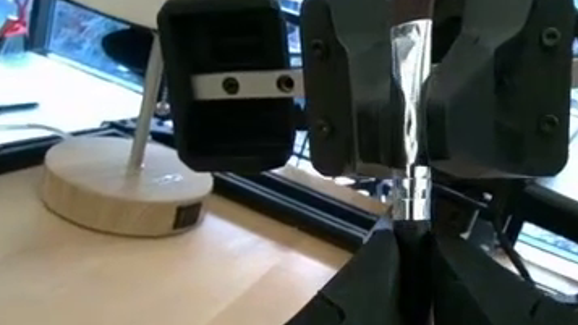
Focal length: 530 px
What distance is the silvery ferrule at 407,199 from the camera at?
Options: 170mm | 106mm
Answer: 106mm
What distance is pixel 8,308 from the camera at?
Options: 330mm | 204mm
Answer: 330mm
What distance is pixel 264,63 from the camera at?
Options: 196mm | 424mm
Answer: 196mm
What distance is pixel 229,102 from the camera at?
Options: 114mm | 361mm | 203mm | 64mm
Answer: 203mm
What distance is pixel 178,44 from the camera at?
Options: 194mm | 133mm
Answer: 194mm
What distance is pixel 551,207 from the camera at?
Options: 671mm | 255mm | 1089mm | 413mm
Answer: 671mm
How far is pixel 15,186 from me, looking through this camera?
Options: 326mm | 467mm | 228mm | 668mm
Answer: 467mm
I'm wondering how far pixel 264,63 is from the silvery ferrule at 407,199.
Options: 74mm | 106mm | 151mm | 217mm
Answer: 106mm
